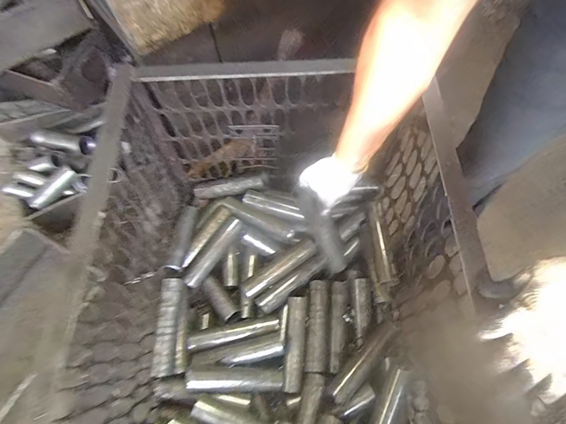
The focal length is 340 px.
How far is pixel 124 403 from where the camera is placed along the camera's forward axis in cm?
55.2

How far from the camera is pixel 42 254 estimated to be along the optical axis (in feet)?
3.37

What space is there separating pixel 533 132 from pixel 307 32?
48.9cm

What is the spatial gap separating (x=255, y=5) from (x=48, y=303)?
99.2 cm

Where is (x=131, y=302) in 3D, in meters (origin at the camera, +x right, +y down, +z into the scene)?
(-0.259, 0.155, 0.585)

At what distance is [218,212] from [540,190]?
1002 mm

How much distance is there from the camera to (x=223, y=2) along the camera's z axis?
0.63m

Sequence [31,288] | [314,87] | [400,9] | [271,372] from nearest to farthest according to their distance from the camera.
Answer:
1. [400,9]
2. [314,87]
3. [271,372]
4. [31,288]

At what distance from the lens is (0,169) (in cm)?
121.2

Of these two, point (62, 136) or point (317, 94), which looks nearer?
point (317, 94)

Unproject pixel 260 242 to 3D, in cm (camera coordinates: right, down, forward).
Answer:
(-5.2, 7.0, 79.4)

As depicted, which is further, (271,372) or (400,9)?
(271,372)

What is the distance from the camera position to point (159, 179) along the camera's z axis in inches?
28.50

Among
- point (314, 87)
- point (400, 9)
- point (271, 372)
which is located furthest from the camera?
point (271, 372)

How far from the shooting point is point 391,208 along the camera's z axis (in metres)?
0.74

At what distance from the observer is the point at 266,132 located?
0.71 meters

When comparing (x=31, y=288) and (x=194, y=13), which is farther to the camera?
(x=31, y=288)

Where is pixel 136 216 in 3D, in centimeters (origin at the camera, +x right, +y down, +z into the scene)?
(-26.5, 0.8, 62.2)

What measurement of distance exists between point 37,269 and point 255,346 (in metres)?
0.75

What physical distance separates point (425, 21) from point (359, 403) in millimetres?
634

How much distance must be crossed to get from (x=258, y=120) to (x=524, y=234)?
3.130 ft

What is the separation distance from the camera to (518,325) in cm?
34.2

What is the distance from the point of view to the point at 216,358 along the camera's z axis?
0.68 meters
